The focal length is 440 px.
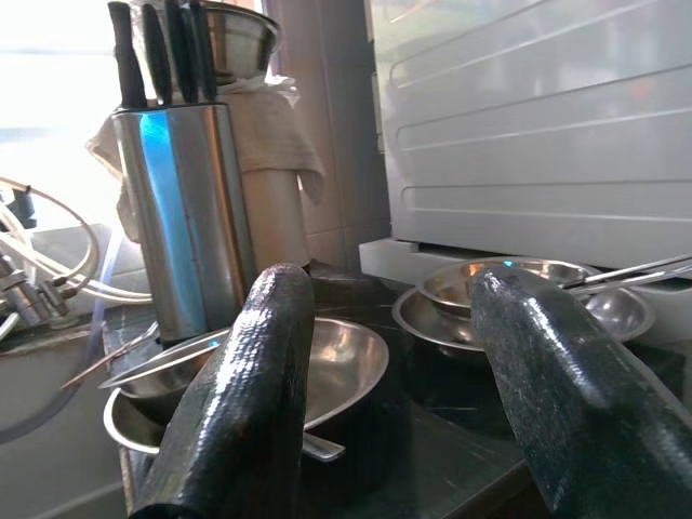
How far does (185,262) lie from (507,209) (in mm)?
354

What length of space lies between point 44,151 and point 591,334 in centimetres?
70.5

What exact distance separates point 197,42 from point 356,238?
18.79 inches

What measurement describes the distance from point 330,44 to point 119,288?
0.538 m

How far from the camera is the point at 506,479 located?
0.725ft

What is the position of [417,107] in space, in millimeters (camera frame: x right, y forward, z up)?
(98, 583, 195)

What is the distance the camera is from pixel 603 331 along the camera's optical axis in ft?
0.221

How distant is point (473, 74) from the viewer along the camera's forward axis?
49.9cm

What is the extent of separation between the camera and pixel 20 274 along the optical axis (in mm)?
424

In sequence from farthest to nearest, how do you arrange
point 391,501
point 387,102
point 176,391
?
point 387,102 > point 176,391 > point 391,501

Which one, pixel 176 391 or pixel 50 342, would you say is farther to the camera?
pixel 50 342

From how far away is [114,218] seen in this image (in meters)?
0.583

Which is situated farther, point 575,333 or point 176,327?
point 176,327

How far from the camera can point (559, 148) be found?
0.428 m

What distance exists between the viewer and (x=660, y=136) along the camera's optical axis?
0.355m

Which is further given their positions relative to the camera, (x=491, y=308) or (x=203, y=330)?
(x=203, y=330)

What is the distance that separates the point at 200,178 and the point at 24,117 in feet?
1.131

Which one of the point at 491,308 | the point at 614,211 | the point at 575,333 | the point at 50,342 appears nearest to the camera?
the point at 575,333

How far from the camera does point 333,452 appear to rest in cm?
19.8

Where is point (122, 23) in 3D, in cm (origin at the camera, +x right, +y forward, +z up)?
(-21.0, 40.6, 21.6)

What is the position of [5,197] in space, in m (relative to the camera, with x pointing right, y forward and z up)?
(-0.445, 0.564, 0.071)

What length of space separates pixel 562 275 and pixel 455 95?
270 millimetres

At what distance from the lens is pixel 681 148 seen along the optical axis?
344mm
